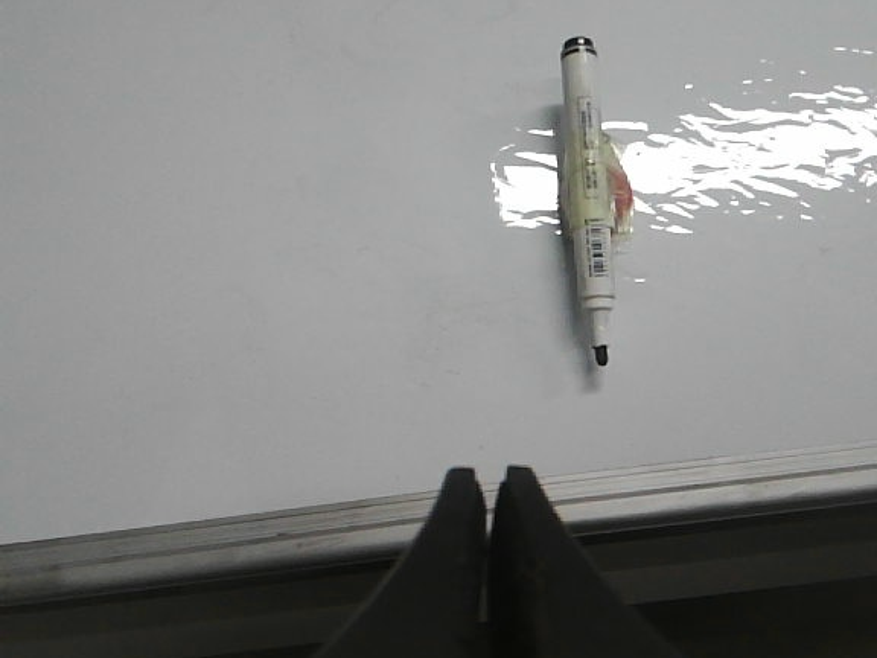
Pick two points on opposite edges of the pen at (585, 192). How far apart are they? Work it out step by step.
Actual size ≈ 13.8 cm
Opposite edges: (569, 39), (604, 365)
Size in pixels = √((604 - 569)² + (365 - 39)²) = 328 px
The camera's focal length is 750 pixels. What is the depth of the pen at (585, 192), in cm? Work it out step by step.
Depth = focal length × actual size / size in pixels = 750 × 13.8 / 328 = 31.6 cm
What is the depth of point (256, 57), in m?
0.348
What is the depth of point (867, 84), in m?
0.341
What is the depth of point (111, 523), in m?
0.282
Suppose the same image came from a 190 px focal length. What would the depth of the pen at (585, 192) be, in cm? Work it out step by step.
Depth = focal length × actual size / size in pixels = 190 × 13.8 / 328 = 8.0 cm
